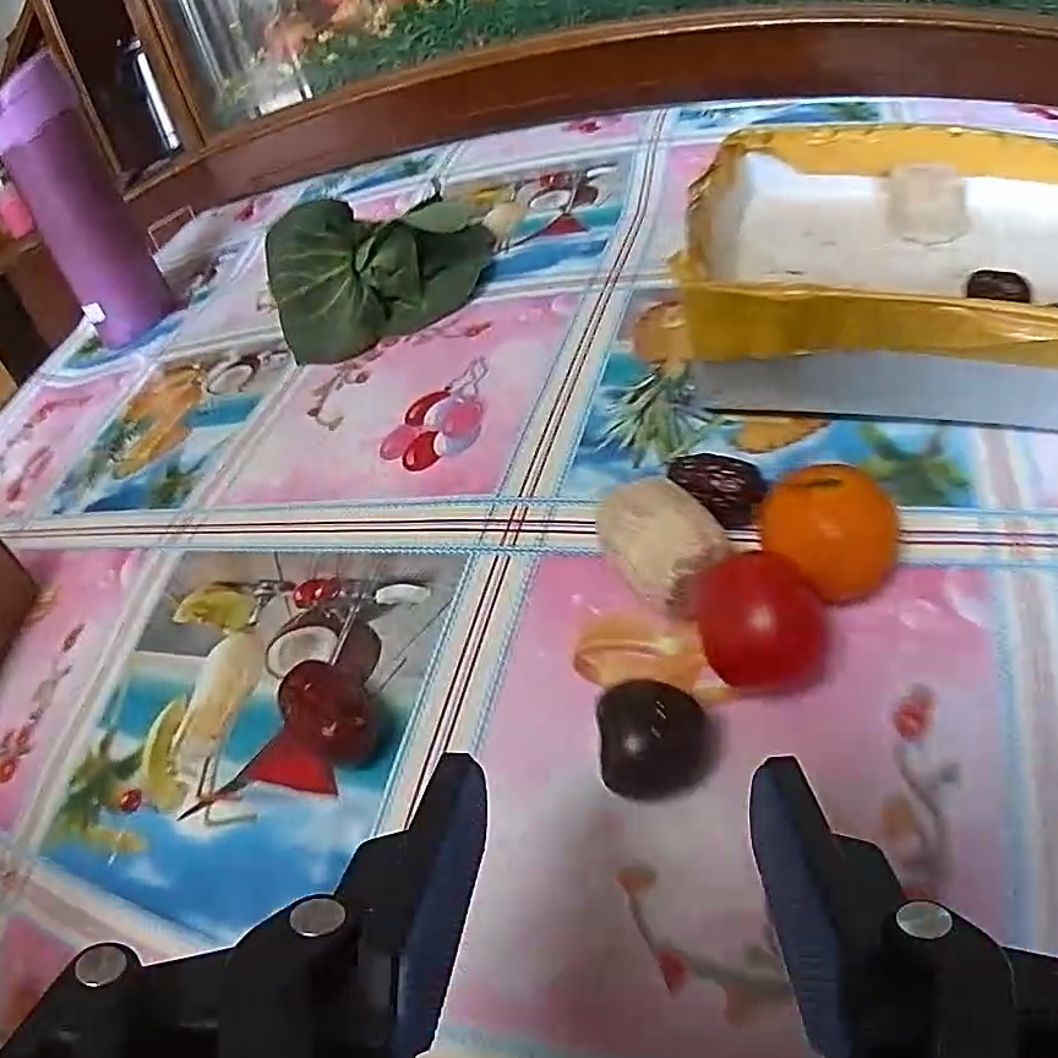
(1) Moving your eyes downward from the top of the picture, which do you hit first: the pale chunk or the dark plum?
Solution: the pale chunk
(2) If the dark date gets towed away from the middle of the image, which side goes first, left or right?
Solution: right
(3) Right or left: which direction should I push the dark date to close its gap with the photo's centre line?
Solution: left
